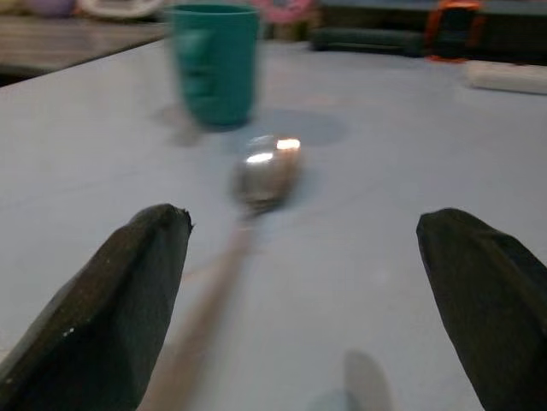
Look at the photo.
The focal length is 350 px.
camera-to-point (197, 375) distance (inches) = 4.8
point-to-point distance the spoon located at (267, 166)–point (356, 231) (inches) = 2.4
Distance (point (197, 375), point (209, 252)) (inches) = 2.5
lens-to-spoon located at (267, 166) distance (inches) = 7.9
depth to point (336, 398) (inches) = 4.6
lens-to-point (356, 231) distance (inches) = 7.5
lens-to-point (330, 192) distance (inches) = 8.8
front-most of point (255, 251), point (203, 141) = point (255, 251)
